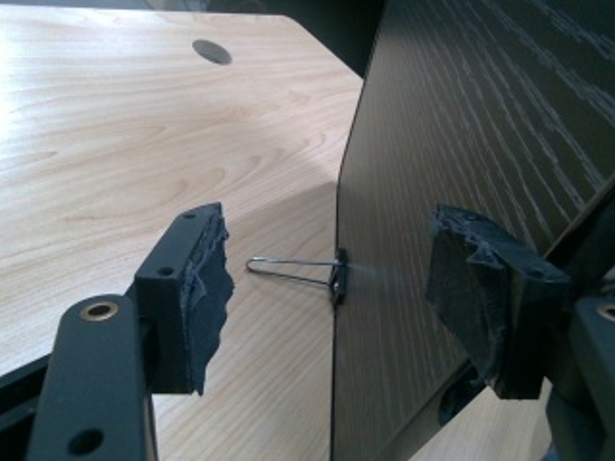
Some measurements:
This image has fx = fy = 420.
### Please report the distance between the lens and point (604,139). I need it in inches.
Approx. 2.9 inches.

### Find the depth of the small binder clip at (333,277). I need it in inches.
Approx. 13.0 inches.

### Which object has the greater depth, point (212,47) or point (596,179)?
Point (212,47).

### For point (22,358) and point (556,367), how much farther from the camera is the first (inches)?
Approx. 5.1 inches.

